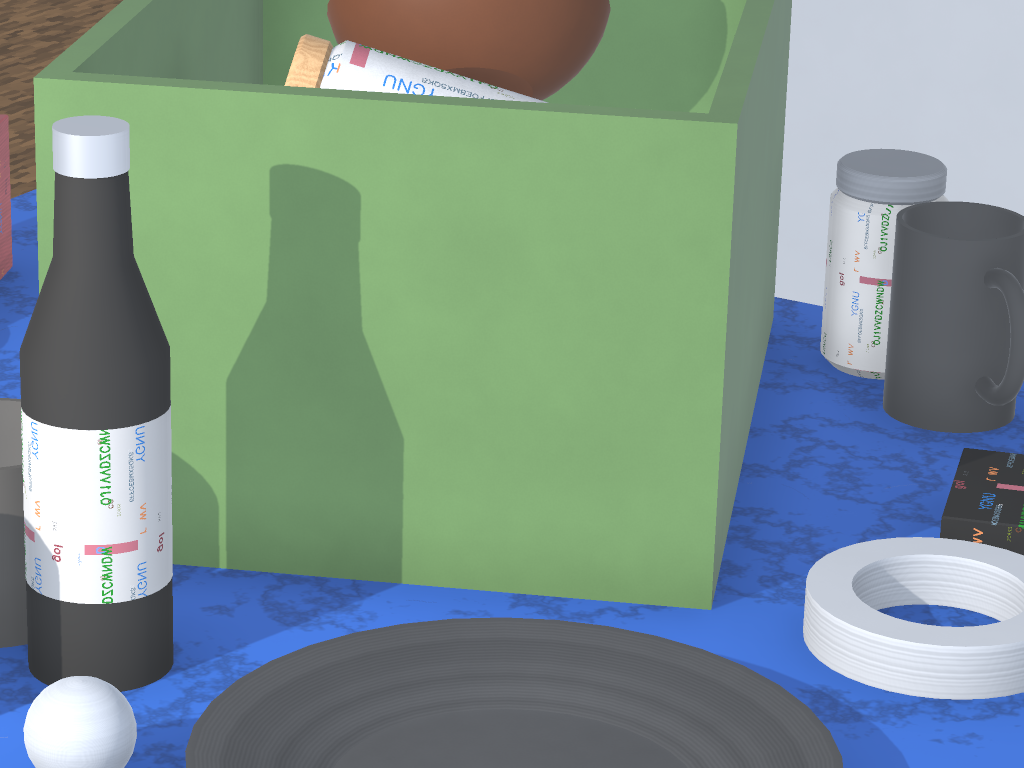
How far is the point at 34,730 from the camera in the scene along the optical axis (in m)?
1.185

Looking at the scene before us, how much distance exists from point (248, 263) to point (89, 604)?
0.571 feet

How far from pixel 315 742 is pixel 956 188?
79.7cm

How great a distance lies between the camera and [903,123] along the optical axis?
190.3 centimetres

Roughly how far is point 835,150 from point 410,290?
64.2 centimetres

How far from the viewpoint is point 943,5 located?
6.127ft

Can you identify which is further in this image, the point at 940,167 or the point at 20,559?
the point at 940,167

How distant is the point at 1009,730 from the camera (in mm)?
1272

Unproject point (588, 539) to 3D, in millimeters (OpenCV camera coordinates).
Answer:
(33, 68, 1372)

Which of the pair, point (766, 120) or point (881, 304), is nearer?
point (766, 120)

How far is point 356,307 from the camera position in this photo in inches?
53.19

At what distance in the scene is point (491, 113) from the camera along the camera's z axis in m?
1.313

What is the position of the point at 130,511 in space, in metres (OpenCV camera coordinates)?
(-0.153, 0.051, 1.257)

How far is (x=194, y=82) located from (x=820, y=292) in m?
0.711

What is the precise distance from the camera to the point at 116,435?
1.243 metres

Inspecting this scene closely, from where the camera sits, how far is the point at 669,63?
1.692 meters

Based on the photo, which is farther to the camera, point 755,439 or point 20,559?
point 755,439
